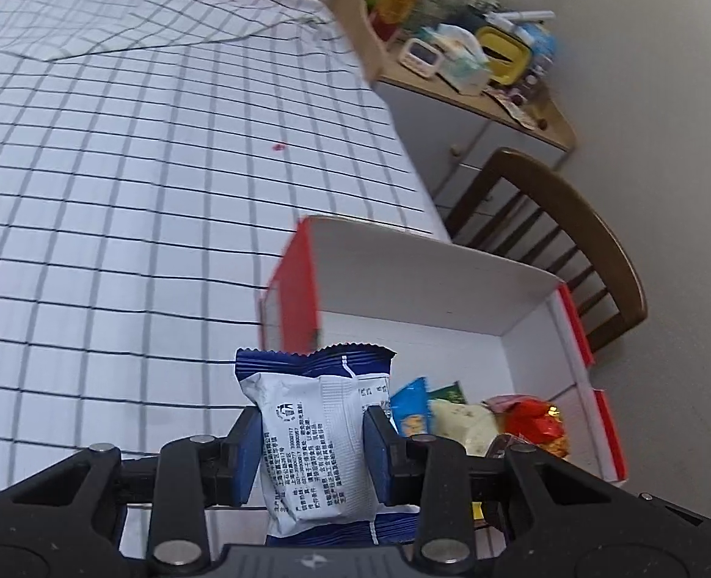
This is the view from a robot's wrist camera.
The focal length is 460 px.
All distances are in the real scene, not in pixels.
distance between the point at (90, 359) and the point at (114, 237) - 123 mm
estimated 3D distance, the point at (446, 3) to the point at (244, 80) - 638 mm
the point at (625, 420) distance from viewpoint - 907 mm
